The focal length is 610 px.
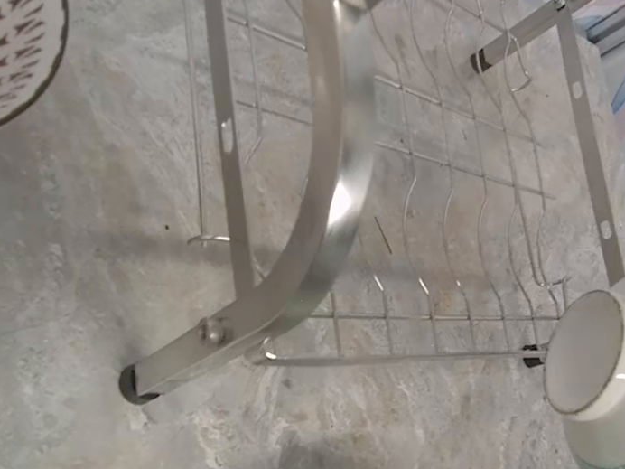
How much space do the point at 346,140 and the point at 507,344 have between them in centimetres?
32.6

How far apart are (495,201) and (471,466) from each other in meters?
0.20

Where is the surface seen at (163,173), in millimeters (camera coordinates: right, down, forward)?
(-69, -24, 295)

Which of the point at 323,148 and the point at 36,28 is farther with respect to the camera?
the point at 36,28

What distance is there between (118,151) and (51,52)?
7.3 centimetres

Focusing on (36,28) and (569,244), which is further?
(569,244)

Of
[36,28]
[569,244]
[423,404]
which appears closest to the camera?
[36,28]

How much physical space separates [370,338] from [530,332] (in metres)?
0.17

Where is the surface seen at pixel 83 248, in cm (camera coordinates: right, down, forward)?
(-9.4, 0.7, 25.8)

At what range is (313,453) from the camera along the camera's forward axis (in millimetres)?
297

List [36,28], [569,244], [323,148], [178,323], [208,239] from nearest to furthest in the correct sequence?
1. [323,148]
2. [36,28]
3. [178,323]
4. [208,239]
5. [569,244]

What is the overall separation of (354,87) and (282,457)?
0.19 metres

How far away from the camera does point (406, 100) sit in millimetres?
438

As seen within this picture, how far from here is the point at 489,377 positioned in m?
0.41

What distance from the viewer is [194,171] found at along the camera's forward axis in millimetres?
306

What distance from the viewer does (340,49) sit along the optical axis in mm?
155

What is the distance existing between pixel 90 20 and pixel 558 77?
479mm

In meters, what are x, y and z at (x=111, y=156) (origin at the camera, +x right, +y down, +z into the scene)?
(-0.088, -0.029, 0.281)

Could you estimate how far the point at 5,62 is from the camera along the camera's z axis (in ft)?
0.75

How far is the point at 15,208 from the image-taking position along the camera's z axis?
0.25m

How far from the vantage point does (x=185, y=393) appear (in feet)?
0.87

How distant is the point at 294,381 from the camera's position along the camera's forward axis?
0.30m

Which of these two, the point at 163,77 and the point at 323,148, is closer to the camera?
the point at 323,148
